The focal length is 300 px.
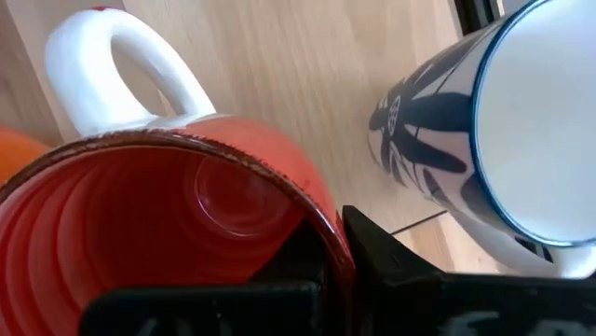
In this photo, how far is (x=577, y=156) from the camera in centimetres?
10.3

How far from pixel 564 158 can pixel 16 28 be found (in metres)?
0.308

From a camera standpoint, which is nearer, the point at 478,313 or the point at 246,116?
the point at 478,313

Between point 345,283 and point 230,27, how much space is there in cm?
16.1

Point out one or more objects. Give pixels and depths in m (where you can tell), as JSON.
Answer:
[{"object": "white handle", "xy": [140, 65]}, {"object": "blue-and-white mug", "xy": [485, 140], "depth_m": 0.095}, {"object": "red mug", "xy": [158, 225], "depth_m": 0.124}]

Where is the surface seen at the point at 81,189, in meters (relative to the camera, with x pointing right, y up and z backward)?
(-0.072, -0.007, -0.097)

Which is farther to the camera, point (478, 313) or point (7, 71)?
point (7, 71)

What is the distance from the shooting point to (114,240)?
0.369 ft

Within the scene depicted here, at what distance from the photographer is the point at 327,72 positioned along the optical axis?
18.9 cm

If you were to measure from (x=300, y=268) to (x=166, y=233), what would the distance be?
0.275 ft

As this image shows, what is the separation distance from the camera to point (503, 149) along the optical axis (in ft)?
0.317

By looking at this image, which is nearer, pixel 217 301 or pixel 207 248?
pixel 217 301

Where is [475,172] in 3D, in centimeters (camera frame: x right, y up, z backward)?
(5.3, -0.1, -9.4)

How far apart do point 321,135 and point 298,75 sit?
0.040 meters

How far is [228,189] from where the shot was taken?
0.433 ft

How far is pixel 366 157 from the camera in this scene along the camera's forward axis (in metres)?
0.196

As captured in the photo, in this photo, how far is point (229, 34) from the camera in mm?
178

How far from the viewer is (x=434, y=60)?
13.1 cm
